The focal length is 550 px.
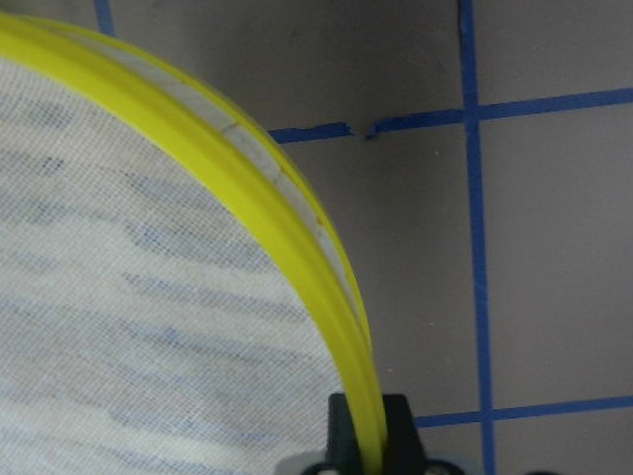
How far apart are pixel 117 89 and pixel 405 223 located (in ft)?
1.024

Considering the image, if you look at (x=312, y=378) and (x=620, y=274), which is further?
(x=620, y=274)

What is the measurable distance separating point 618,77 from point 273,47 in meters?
0.234

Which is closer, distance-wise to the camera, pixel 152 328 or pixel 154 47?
pixel 152 328

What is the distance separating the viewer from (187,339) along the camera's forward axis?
0.159 metres

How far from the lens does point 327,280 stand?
0.121m

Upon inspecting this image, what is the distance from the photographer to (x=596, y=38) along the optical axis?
0.359 metres

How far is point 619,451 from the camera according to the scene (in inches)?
17.79

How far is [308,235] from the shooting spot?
121 millimetres

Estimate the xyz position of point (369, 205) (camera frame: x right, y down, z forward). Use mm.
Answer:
(38, -23, 399)

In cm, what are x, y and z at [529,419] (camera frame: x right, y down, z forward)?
(17.2, 14.7, 44.6)

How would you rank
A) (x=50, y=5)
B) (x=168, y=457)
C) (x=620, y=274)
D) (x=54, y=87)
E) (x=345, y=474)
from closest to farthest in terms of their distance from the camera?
1. (x=345, y=474)
2. (x=54, y=87)
3. (x=168, y=457)
4. (x=50, y=5)
5. (x=620, y=274)

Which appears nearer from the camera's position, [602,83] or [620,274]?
[602,83]

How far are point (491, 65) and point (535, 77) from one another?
0.032 meters

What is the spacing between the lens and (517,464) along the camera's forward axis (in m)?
0.459

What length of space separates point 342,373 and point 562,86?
0.322 m

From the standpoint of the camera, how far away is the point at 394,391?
44.3 centimetres

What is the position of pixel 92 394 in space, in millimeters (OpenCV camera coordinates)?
(-66, 46, 165)

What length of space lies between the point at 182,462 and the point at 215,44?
283 mm

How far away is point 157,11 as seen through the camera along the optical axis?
0.365 m

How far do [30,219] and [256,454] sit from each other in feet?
0.305

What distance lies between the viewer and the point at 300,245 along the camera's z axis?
0.386 feet

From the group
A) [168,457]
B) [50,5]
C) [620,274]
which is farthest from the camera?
[620,274]
